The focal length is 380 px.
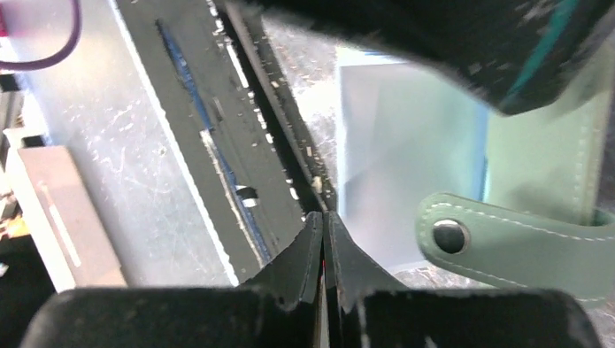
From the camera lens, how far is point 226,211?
32.0 centimetres

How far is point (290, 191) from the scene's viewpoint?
266mm

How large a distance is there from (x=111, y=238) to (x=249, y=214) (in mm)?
325

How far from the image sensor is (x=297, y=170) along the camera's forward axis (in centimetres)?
26.0

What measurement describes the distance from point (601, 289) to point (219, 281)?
1.070ft

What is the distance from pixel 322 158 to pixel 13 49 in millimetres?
602

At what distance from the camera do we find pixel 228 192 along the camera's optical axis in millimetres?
308

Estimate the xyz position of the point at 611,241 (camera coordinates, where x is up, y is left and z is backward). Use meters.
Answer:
(-0.015, -0.068, -0.081)

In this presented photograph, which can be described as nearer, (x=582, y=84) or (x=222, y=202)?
(x=582, y=84)

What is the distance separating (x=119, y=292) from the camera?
0.115 ft

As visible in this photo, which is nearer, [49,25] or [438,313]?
[438,313]

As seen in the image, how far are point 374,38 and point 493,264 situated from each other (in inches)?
2.56

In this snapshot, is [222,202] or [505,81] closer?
[505,81]

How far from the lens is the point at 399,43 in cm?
6.4

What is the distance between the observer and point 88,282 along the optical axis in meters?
0.509

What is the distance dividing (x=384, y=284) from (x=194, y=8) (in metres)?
0.265

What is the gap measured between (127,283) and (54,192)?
156mm

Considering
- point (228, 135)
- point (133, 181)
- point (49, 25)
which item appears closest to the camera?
point (228, 135)

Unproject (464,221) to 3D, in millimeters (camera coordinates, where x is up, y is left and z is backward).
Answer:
(-12, -40, -94)

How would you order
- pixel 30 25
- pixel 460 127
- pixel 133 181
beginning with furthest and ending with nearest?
pixel 30 25 > pixel 133 181 > pixel 460 127

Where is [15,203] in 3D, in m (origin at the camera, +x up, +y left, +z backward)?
(-0.059, 0.587, -0.795)

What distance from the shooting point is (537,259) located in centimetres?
8.7

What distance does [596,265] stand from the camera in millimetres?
83
